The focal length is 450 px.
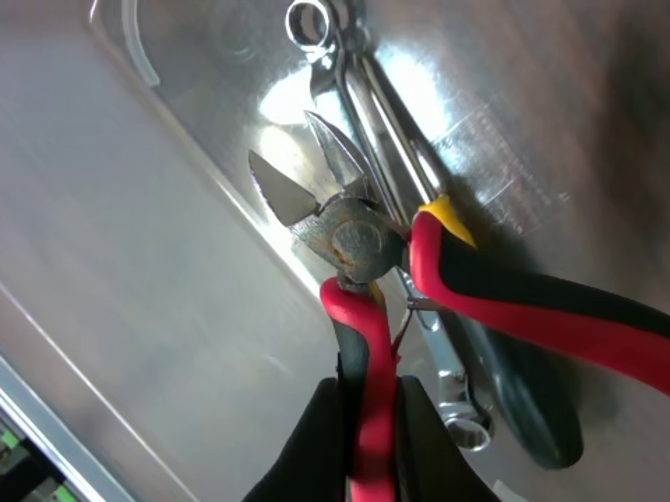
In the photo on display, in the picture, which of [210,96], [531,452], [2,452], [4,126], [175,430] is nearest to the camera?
[531,452]

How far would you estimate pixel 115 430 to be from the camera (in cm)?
33.4

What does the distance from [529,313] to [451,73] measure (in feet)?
0.267

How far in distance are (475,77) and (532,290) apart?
0.074 meters

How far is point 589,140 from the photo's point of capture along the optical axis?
12.1 centimetres

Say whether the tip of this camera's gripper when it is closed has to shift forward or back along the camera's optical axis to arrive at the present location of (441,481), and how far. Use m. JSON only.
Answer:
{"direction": "back", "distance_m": 0.037}

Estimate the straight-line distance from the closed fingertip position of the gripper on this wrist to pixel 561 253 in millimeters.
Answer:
85

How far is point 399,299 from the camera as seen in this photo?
17.2 centimetres

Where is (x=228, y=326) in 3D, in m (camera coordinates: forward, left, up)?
(0.227, 0.052, -0.037)

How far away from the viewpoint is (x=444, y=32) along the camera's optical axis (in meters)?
0.127

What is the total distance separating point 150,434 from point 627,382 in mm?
290

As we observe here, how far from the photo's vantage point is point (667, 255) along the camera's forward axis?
124 millimetres

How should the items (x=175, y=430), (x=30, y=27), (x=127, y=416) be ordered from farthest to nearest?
(x=127, y=416)
(x=175, y=430)
(x=30, y=27)

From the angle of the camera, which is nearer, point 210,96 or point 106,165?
point 210,96

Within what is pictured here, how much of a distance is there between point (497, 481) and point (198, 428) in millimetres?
178

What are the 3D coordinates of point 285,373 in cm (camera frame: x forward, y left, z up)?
(22.2, 2.3, -5.9)

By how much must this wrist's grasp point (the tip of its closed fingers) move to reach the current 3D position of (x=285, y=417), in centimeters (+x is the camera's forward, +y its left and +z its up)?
(14.2, 3.1, -5.2)

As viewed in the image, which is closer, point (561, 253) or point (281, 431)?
point (561, 253)

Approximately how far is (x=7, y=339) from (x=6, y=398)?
0.205 ft

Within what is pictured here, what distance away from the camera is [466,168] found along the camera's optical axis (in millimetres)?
140

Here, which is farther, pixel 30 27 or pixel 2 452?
pixel 2 452

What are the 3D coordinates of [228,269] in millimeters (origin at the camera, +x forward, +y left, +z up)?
(209, 48, -9)

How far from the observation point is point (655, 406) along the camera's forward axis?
0.144 meters

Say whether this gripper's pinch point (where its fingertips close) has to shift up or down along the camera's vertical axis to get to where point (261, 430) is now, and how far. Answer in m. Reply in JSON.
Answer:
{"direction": "down", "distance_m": 0.064}

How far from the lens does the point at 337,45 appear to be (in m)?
0.142

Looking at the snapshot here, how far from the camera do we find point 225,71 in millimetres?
166
